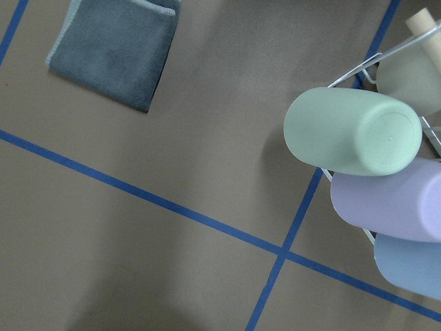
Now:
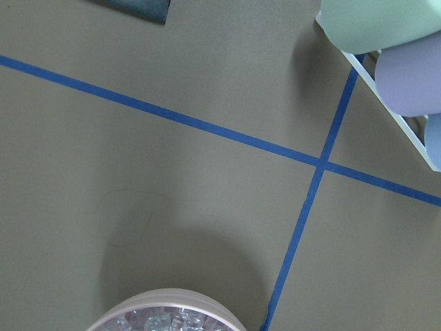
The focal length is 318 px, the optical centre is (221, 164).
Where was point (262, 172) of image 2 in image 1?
[227, 255]
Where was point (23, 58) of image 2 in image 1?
[17, 134]
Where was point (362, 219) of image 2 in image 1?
[319, 309]
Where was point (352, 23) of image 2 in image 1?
[306, 149]
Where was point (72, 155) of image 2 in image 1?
[51, 225]
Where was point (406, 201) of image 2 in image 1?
[361, 295]
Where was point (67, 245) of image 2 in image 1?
[37, 308]
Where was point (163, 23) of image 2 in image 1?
[146, 112]
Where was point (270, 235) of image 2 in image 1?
[230, 316]
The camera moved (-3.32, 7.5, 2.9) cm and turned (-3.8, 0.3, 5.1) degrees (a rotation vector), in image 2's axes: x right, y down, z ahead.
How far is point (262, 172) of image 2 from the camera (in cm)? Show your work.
Same point in image 1: (227, 255)
Lens distortion: small
Corrected for the turn = (227, 255) rotated by (3.8, -0.3, -5.1) degrees = (232, 232)
Disparity in y = 232 - 172 = 60 px
Pixels from centre = 232 - 164 = 68 px
Depth = (focal length * move down - pixels from centre * move ahead) / disparity = (318 * 7.5 - 68 * 2.9) / 60 = (2385 - 197.2) / 60 = 2187.8 / 60 = 36.5 cm
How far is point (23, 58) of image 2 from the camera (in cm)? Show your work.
Same point in image 1: (17, 134)
Lens distortion: small
Corrected for the turn = (17, 134) rotated by (3.8, -0.3, -5.1) degrees = (10, 131)
Disparity in y = 131 - 58 = 73 px
Pixels from centre = 131 - 164 = -33 px
Depth = (focal length * move down - pixels from centre * move ahead) / disparity = (318 * 7.5 - (-33) * 2.9) / 73 = (2385 - (-95.7)) / 73 = 2480.7 / 73 = 34.0 cm
